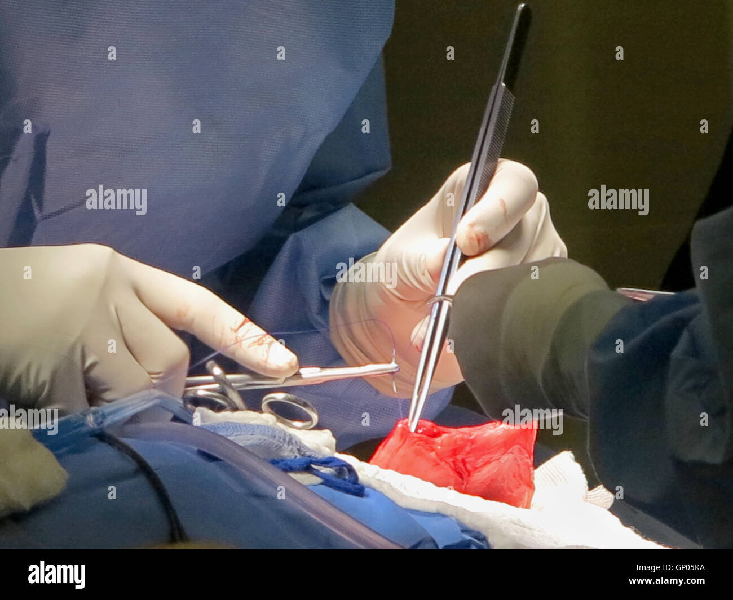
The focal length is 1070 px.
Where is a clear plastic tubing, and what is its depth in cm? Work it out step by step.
Pixel: (261, 478)
Edges: (125, 425), (398, 548)
Apparent span = √((398 − 125)² + (548 − 425)²) = 299 px
Physical span ≈ 12.7 cm
Depth = focal length × physical span / apparent span = 1070 × 12.7 / 299 = 45.4 cm
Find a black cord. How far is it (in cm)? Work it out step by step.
Pixel: (153, 481)
Edges: (106, 431), (188, 540)
Apparent span = √((188 − 106)² + (540 − 431)²) = 136 px
Physical span ≈ 5.7 cm
Depth = focal length × physical span / apparent span = 1070 × 5.7 / 136 = 44.8 cm
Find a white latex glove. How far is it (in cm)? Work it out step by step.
Pixel: (422, 262)
Edges: (345, 359), (534, 178)
Apparent span = √((534 − 345)² + (359 − 178)²) = 262 px
Physical span ≈ 12.2 cm
Depth = focal length × physical span / apparent span = 1070 × 12.2 / 262 = 49.8 cm
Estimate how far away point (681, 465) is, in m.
0.40
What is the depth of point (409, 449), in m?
0.50
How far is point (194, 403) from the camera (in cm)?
48.6
